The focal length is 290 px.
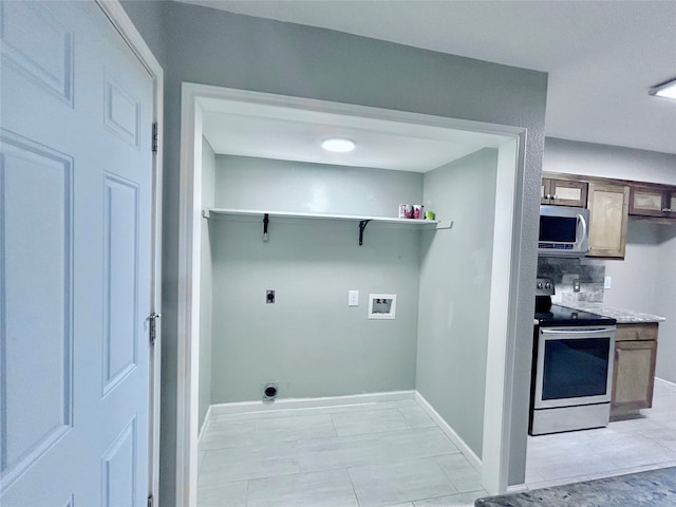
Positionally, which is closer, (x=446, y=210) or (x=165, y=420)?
(x=165, y=420)

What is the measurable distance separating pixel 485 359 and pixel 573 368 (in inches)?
40.3

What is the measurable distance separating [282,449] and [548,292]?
283 cm

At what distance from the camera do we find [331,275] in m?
2.80

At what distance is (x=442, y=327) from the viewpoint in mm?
2590

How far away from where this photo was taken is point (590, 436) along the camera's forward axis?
8.02ft

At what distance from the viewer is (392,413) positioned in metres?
2.72

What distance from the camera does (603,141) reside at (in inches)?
111

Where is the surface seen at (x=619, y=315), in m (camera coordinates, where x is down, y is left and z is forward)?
(0.58, -2.65, 2.77)

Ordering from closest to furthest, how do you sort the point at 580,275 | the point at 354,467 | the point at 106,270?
the point at 106,270
the point at 354,467
the point at 580,275

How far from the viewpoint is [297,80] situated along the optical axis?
55.6 inches

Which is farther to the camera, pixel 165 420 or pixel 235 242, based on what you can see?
pixel 235 242

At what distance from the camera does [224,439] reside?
227 centimetres

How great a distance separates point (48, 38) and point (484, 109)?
178 centimetres

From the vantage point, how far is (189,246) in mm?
1354

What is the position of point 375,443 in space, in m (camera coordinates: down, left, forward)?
(1.47, -0.29, 2.28)

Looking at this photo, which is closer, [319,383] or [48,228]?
[48,228]

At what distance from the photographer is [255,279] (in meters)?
2.65

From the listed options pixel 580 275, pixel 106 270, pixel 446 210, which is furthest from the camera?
pixel 580 275

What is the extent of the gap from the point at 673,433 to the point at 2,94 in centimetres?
440

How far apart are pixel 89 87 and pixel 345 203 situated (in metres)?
2.16

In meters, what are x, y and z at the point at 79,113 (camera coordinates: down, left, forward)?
(-0.36, 0.66, 0.75)

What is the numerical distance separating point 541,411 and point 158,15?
351cm
